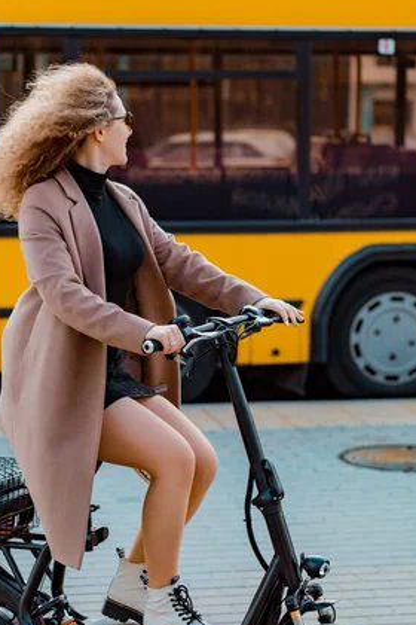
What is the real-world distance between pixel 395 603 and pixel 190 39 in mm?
5044

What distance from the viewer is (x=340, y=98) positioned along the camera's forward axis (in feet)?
32.6

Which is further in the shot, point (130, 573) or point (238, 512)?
point (238, 512)

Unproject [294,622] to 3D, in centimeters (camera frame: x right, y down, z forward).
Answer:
(23, 82, 408)

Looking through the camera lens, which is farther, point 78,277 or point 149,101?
point 149,101

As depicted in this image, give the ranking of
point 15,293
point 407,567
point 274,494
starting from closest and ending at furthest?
point 274,494 < point 407,567 < point 15,293

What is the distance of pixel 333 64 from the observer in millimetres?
9878

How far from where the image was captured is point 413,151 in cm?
1004

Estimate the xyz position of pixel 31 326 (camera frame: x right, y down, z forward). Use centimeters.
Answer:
(-49, 4, 427)

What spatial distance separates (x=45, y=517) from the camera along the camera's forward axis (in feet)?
13.7

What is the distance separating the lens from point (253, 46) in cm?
974

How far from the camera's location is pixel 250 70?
9759 mm

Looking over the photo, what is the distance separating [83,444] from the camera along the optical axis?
4.15 metres

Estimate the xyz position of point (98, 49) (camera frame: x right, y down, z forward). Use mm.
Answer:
(-677, -1624, 9582)

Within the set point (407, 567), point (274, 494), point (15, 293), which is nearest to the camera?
point (274, 494)

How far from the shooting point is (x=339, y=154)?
9.93 m

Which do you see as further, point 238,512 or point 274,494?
point 238,512

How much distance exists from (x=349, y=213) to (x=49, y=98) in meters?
5.78

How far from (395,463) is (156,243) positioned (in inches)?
145

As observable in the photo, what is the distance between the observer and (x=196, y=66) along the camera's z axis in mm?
9653

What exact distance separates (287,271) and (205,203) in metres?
0.68

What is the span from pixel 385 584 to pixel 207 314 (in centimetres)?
423

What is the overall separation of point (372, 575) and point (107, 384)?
6.41ft
